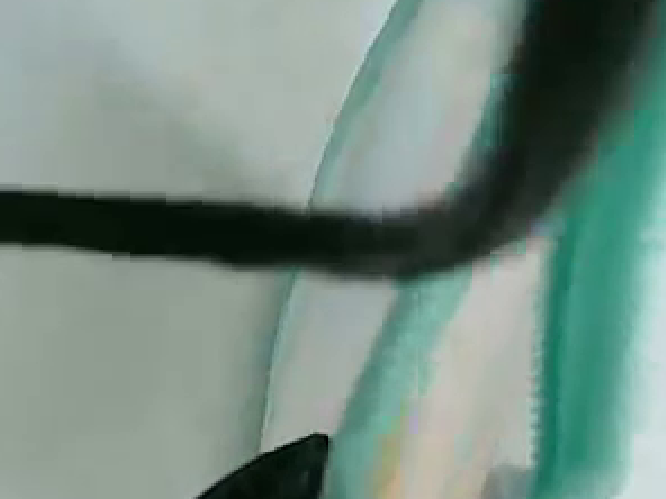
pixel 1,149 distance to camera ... 28.3cm
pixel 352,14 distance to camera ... 33.3cm
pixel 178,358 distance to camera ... 28.1cm
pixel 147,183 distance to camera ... 29.4cm
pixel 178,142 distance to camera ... 30.0cm
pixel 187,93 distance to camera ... 30.5cm
